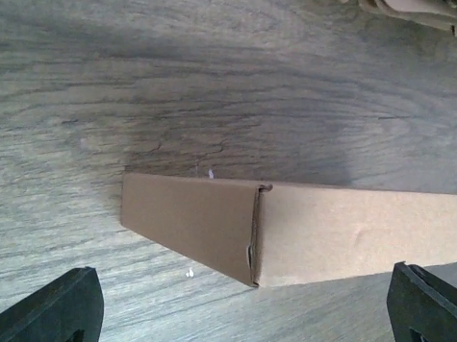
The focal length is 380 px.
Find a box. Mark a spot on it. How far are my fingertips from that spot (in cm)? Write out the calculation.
Where the fingertips would meet: pixel (245, 288), depth: about 9.5 cm
Box: pixel (266, 233), depth: about 11.2 cm
Ahead = object depth - fingertip depth = 11.2 - 9.5 = 1.7 cm
Right of the fingertips: about 0.6 cm
Down from the fingertips: about -1.0 cm
Total distance = sqrt(ahead^2 + right^2 + down^2) = sqrt(1.7^2 + 0.6^2 + (-1.0)^2) = 2.1 cm
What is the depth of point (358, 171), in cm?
33.9
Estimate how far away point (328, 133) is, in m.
0.319
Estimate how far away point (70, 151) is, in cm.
20.6
